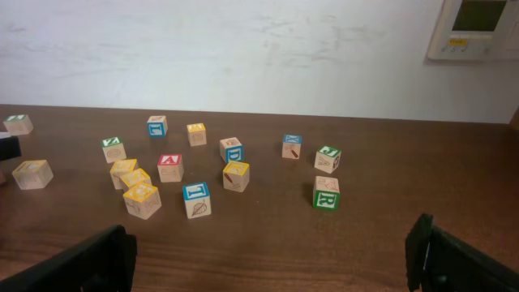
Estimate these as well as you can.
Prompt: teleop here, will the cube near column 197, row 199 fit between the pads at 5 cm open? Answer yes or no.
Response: yes

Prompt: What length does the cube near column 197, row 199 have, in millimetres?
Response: 42

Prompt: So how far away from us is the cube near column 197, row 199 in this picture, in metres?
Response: 0.321

